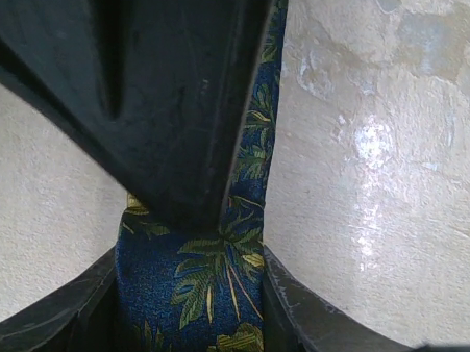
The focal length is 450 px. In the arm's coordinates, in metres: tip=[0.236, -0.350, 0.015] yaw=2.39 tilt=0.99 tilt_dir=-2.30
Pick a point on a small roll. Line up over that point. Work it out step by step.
Small roll: at (192, 316)
Where the gripper would land: (195, 252)
Gap right in the image ≈ 0.003 m
Gap up in the image ≈ -0.015 m
Image right, in the arm's axes = (cos(yaw), sin(yaw)) = (cos(2.39), sin(2.39)) = (-0.731, 0.683)
Image up, in the arm's axes = (-sin(yaw), cos(yaw)) = (-0.683, -0.731)
Move = gap right × image right + gap up × image up = 0.003 × (-0.731, 0.683) + (-0.015) × (-0.683, -0.731) = (0.008, 0.013) m
Target = tip + move = (0.236, -0.350) + (0.008, 0.013) = (0.244, -0.337) m
Distance to move = √(0.008² + 0.013²) = 0.015 m
Lined up already (within 0.02 m)? 0.015 < 0.02, so yes
